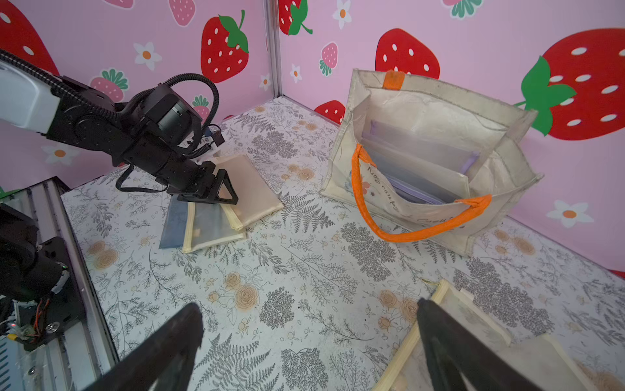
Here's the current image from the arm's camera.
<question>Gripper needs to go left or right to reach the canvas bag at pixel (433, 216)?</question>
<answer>right</answer>
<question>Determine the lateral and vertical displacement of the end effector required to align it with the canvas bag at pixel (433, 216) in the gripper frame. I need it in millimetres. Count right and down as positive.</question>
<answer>(180, 86)</answer>
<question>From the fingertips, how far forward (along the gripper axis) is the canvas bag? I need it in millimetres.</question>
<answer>211</answer>
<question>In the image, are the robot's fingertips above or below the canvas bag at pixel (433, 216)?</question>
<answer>below</answer>
